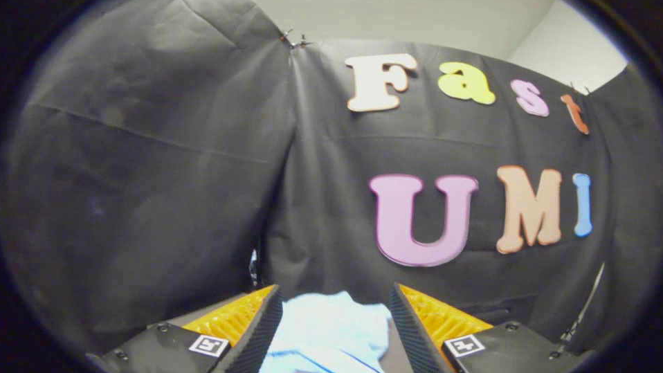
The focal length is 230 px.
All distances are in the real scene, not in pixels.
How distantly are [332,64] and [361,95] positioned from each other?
21.5 cm

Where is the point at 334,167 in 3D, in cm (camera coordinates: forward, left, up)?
(66.7, -0.9, 6.3)

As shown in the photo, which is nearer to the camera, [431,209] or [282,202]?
[431,209]

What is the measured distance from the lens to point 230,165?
44.5 cm

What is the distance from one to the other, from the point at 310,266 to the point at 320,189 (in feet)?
0.851

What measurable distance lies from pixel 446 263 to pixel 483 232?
14.8 centimetres

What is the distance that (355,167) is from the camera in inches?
25.94

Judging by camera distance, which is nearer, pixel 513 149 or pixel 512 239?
pixel 512 239

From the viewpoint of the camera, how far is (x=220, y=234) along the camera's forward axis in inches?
16.10

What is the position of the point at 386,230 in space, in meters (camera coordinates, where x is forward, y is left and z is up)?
(0.604, -0.152, -0.138)

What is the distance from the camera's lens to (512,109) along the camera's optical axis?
1.927 ft

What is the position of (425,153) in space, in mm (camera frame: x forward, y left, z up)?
(609, -270, 113)

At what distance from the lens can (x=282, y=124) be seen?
61.9 cm

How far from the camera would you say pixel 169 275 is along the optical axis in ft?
0.940

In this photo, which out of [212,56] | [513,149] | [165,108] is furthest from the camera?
[513,149]

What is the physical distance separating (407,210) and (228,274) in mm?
493

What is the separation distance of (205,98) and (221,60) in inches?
5.34

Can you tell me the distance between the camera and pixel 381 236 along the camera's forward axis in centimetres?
60.5

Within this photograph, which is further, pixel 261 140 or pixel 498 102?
pixel 498 102

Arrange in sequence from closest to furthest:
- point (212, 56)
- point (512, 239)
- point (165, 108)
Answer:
point (165, 108) → point (212, 56) → point (512, 239)

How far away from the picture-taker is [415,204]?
1.946 ft

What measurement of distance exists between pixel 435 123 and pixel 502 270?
566mm

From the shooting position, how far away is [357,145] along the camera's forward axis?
0.665 m
